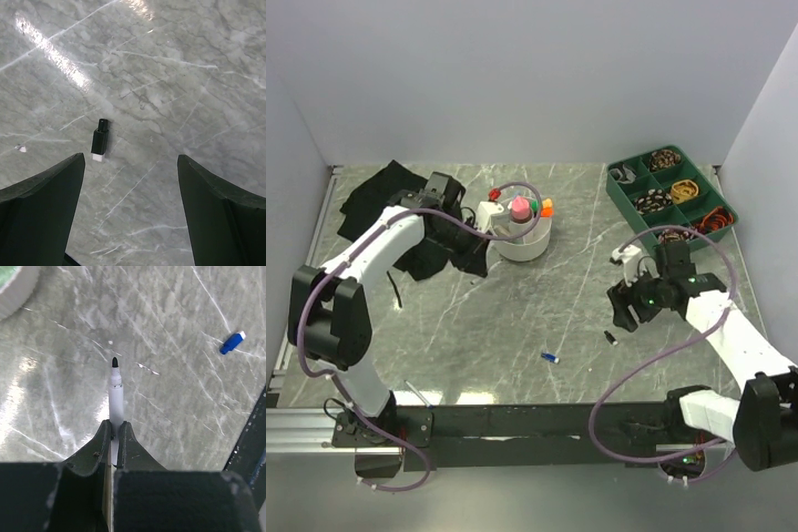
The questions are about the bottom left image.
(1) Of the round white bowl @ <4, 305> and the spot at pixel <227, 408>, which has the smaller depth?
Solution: the round white bowl @ <4, 305>
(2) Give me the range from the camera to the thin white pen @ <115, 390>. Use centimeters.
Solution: 12.5 cm
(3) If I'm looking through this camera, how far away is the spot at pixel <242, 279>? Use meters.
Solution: 0.297 m
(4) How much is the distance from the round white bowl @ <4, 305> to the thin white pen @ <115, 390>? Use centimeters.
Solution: 11.1 cm
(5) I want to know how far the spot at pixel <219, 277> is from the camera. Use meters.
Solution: 0.285 m
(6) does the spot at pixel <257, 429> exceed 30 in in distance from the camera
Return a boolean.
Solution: false
